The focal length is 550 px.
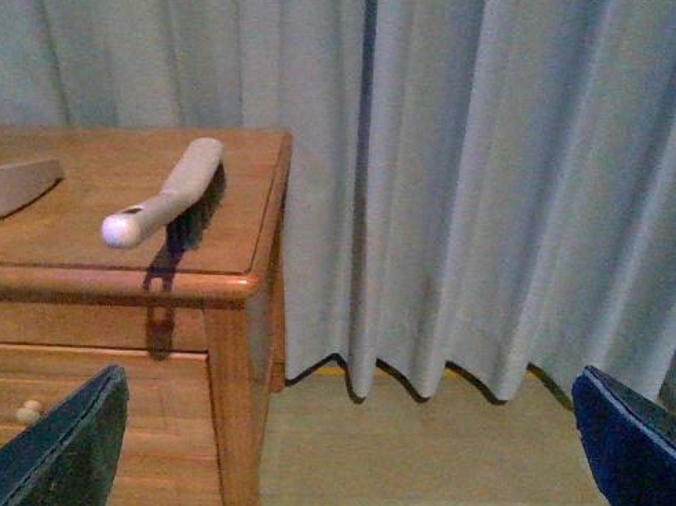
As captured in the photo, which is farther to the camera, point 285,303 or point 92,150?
point 285,303

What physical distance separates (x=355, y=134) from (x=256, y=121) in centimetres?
14.6

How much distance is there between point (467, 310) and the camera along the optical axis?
0.995 metres

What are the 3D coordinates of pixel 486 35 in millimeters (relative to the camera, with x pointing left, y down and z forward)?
(-180, -266, 685)

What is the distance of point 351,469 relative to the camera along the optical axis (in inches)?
34.86

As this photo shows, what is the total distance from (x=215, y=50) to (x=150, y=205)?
0.465 meters

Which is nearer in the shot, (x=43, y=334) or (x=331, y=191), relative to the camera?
(x=43, y=334)

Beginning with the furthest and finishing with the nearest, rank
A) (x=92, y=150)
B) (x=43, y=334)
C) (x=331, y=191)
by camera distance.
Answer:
1. (x=331, y=191)
2. (x=92, y=150)
3. (x=43, y=334)

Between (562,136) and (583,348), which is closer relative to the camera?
(562,136)

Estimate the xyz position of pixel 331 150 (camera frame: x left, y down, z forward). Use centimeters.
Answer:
(1.2, -15.3, 82.5)

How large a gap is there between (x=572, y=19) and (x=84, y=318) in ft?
2.309

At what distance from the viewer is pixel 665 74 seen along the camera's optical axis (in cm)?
79.3

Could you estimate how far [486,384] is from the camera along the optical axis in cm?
105.8

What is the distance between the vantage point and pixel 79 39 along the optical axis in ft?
2.481

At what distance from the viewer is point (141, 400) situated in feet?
1.824

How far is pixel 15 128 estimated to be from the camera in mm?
775

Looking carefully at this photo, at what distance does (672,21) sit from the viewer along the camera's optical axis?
0.755 meters

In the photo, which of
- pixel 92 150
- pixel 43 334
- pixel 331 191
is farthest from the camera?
pixel 331 191

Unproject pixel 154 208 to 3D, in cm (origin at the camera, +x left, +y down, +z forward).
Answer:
(13.3, -3.2, 38.9)

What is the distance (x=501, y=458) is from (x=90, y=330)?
702 millimetres

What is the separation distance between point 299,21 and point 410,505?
0.715m

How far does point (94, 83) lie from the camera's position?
2.595ft

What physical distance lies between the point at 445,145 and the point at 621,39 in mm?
266
